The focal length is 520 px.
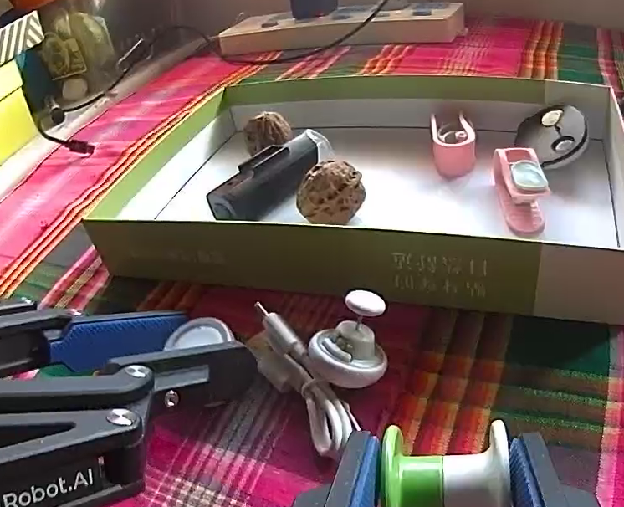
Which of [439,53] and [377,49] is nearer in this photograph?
[439,53]

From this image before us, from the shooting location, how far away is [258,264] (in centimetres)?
20.5

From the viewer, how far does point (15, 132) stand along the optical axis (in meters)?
0.496

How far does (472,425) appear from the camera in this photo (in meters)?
0.146

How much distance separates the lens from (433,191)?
0.805 ft

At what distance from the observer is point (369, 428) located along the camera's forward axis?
155 mm

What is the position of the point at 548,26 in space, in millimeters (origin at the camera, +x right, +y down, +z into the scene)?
(230, -247, 463)

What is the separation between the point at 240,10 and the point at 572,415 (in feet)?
2.141

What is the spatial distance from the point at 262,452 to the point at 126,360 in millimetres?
53

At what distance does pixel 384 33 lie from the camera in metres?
0.460

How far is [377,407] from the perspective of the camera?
160mm

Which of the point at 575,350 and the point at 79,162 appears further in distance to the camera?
the point at 79,162

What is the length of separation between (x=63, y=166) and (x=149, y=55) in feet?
0.946

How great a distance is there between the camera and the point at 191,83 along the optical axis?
19.44 inches

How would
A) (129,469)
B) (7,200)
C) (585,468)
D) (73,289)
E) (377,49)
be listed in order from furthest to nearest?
(377,49)
(7,200)
(73,289)
(585,468)
(129,469)

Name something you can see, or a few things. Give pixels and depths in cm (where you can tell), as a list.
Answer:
- box (438, 276): 17.6 cm
- round white lid (203, 333)

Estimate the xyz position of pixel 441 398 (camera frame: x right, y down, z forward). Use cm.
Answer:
(4.1, 4.7, 15.7)
